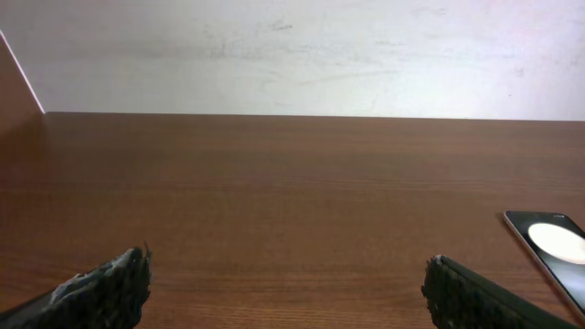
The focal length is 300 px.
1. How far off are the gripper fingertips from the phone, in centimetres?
36.6cm
